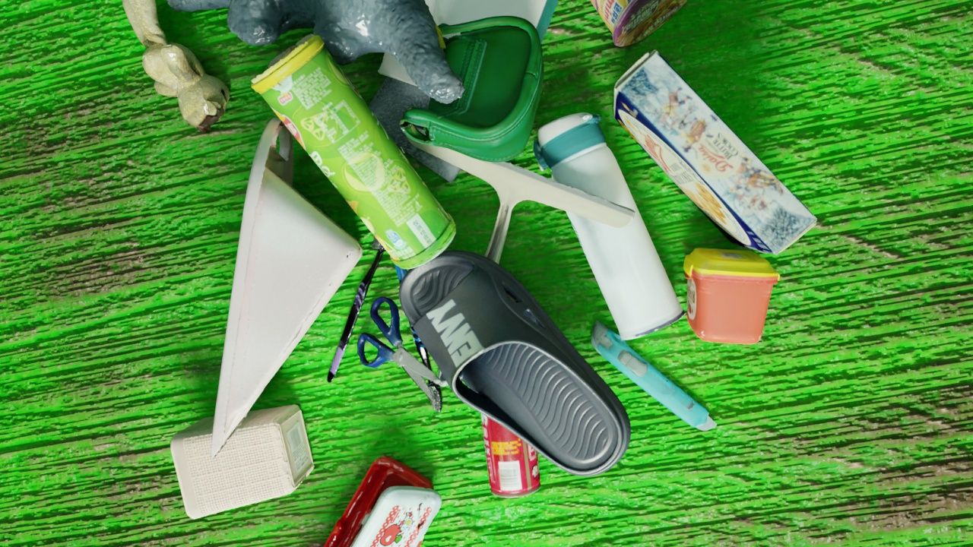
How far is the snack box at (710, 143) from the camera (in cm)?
61.4
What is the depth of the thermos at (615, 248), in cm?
68.4
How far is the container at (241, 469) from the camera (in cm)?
73.5
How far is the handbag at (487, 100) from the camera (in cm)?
64.7
